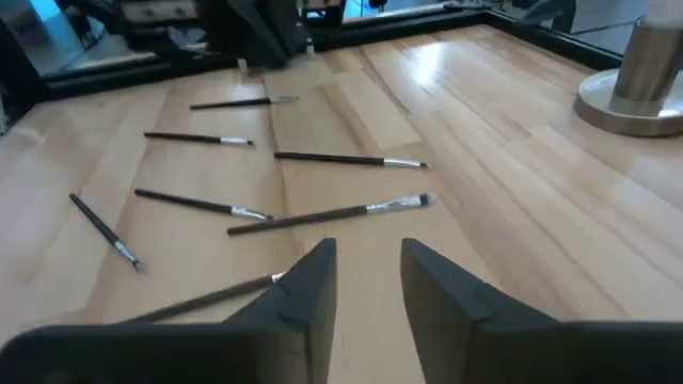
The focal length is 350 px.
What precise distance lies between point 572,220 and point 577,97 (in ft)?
0.552

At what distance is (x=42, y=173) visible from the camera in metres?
0.349

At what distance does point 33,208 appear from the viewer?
11.96 inches

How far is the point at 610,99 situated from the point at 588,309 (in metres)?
0.228

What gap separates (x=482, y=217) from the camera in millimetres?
244

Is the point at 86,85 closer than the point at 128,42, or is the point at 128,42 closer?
the point at 128,42

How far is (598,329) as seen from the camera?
3.7cm

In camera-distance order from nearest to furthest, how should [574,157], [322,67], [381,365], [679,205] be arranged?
[381,365]
[679,205]
[574,157]
[322,67]

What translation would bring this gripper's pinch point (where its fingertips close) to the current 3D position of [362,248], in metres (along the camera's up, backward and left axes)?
(-0.018, -0.124, -0.006)

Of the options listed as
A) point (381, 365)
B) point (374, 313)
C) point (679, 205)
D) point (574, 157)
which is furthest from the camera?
point (574, 157)

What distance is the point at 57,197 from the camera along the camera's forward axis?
0.312 meters

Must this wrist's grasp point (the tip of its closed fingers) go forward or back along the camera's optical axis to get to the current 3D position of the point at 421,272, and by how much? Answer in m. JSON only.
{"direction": "back", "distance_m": 0.024}

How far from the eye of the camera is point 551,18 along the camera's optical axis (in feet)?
1.658

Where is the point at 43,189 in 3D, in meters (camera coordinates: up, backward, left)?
(0.005, -0.325, 0.280)

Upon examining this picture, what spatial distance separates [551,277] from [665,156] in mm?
175

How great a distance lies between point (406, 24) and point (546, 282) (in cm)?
49.5

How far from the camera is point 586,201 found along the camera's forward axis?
0.246m

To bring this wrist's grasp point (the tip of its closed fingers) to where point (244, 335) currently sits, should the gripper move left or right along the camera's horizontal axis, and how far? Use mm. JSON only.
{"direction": "left", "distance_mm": 20}

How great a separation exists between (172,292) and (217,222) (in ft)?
0.210

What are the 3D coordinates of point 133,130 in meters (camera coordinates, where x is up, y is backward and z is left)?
(0.074, -0.400, 0.238)

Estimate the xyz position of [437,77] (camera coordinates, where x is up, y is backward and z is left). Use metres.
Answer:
(0.147, -0.434, -0.124)

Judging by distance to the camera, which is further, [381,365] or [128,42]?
[128,42]

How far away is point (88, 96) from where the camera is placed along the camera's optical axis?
1.648ft

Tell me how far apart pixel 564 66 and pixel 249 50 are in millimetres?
386

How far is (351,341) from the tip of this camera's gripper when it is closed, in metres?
0.097

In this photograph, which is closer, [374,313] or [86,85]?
[374,313]

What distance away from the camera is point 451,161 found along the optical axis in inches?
11.70
